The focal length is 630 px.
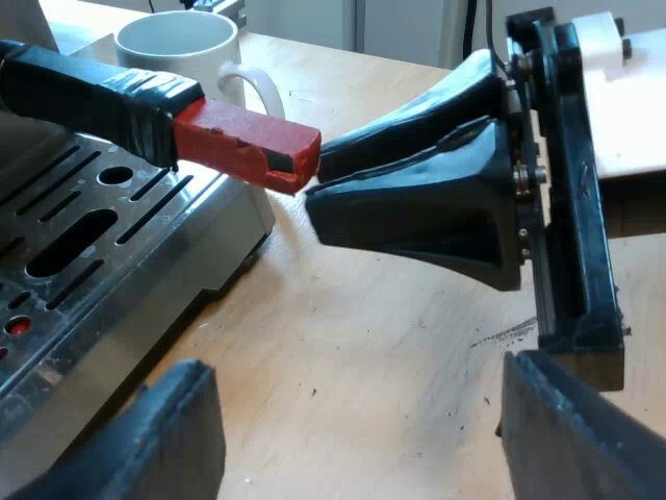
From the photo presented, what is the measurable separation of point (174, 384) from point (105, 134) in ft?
0.48

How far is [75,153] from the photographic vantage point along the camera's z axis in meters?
0.37

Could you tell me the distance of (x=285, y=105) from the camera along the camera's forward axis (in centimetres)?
54.6

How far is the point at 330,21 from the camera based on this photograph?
1.33 m

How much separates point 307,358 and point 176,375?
22.5 cm

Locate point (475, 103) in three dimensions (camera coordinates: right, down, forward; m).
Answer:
(0.044, -0.053, 0.207)

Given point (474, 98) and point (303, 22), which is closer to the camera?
point (474, 98)

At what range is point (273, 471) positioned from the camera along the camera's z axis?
28.2cm

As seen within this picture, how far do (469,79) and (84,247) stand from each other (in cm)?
21.4

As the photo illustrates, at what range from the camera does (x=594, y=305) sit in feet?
0.49

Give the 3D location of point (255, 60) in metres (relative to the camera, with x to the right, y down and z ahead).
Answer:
(-0.083, -0.199, 0.616)

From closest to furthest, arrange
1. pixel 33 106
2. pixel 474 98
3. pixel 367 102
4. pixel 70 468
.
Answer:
pixel 70 468 → pixel 474 98 → pixel 33 106 → pixel 367 102

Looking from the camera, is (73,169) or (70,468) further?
(73,169)

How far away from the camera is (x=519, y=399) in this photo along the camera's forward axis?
0.354 ft

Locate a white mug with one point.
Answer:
(177, 47)

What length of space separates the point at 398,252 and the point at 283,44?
0.49 metres

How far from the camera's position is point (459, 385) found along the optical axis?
0.32 meters

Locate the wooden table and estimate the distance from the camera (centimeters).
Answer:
(364, 313), 35.7 centimeters

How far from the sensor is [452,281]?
377 millimetres
